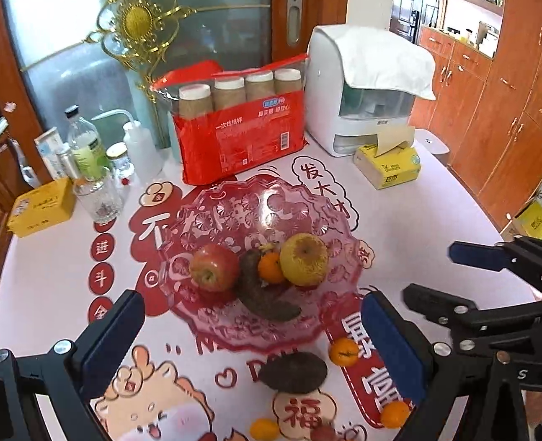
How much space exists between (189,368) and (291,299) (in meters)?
0.171

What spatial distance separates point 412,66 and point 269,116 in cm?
34.3

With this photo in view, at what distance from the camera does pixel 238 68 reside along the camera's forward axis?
0.535 m

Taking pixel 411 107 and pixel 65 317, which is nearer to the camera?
pixel 65 317

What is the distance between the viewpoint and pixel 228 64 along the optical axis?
1.703 feet

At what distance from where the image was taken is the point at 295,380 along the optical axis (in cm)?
25.1

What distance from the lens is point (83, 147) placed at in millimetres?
410

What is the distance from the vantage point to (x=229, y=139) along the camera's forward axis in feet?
1.484

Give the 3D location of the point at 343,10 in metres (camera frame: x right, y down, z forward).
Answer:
(0.188, -0.501, 0.449)

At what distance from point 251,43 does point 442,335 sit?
0.697 metres

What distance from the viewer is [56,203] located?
0.398 m

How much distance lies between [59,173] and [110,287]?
0.355 metres

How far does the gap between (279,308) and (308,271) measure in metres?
0.059

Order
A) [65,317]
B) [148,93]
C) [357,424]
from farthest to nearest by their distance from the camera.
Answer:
[148,93], [65,317], [357,424]

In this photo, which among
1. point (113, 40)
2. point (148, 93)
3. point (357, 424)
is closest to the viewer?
point (357, 424)

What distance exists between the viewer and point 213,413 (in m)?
0.251

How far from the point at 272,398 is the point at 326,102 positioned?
0.525 meters

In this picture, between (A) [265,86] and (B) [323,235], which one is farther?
(A) [265,86]

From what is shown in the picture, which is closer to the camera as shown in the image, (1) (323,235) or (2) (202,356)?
(2) (202,356)

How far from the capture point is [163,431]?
0.224m

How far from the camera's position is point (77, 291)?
33.5cm

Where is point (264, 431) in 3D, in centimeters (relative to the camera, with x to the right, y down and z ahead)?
(-0.1, 24.0, 22.2)

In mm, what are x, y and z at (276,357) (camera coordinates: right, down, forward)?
(10, 178, 303)
